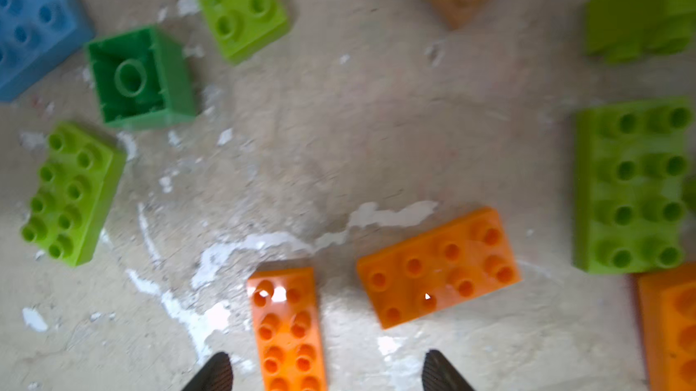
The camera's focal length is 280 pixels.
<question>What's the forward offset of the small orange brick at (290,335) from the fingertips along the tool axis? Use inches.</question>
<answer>Roughly 1.2 inches.</answer>
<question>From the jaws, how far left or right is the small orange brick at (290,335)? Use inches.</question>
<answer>Approximately 0.7 inches left.</answer>
